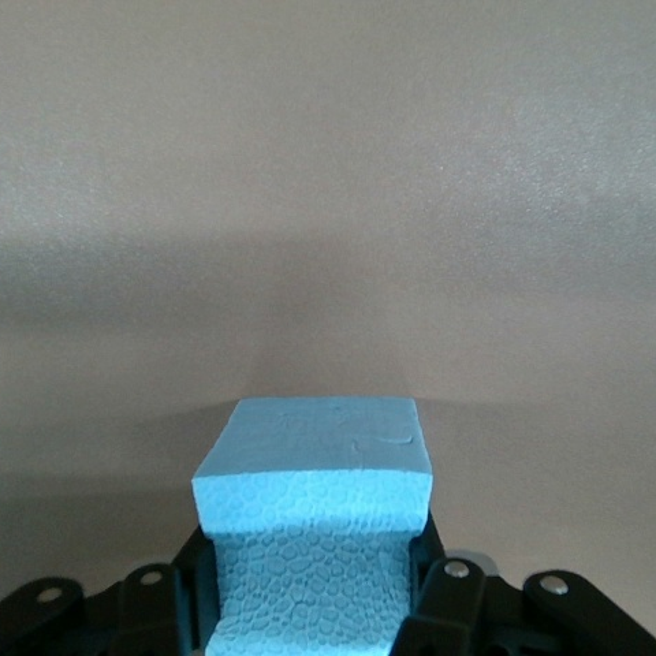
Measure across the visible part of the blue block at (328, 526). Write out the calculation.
Actual size ≈ 5.4 cm
Endpoints: (202, 526), (422, 526)
Size in pixels = 422 - 202 = 220 px
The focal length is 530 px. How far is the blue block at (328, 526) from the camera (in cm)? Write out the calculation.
Distance from the camera = focal length * actual size / size in pixels = 530 * 5.4 / 220 = 13.0 cm
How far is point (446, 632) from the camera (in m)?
0.088
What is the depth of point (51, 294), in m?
0.177
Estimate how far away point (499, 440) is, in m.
0.187
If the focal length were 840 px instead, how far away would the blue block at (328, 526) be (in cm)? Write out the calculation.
Distance from the camera = focal length * actual size / size in pixels = 840 * 5.4 / 220 = 20.6 cm
